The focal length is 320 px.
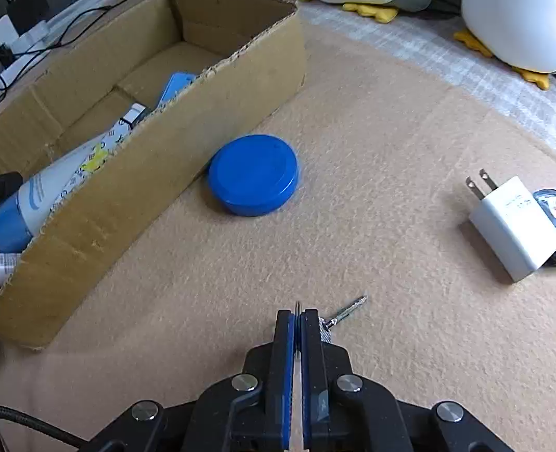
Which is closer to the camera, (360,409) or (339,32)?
(360,409)

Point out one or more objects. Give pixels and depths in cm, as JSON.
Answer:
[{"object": "white plug adapter", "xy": [514, 229], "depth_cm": 12.7}, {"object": "blue round lid", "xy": [253, 175], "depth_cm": 17.2}, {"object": "box", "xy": [140, 166], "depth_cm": 14.1}]

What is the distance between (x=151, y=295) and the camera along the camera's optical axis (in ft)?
0.528

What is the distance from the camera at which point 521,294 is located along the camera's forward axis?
0.133 metres

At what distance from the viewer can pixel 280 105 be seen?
8.10 inches

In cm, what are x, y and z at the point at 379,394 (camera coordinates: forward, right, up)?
(7.0, 2.5, -4.2)

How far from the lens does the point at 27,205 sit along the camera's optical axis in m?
0.154

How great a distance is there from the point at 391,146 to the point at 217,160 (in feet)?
0.344

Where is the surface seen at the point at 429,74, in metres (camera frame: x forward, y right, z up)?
(0.213, 0.118, 0.121)

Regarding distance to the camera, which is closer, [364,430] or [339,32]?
[364,430]

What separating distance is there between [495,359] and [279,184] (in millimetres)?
144

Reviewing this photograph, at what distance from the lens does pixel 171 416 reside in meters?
0.070

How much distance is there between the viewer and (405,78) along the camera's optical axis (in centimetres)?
21.4

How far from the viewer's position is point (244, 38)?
0.217 metres

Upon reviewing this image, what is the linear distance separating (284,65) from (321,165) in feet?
0.217

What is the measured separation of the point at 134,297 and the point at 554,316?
0.768 feet

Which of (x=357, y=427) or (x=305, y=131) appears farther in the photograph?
(x=305, y=131)

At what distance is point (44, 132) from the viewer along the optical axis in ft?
0.727
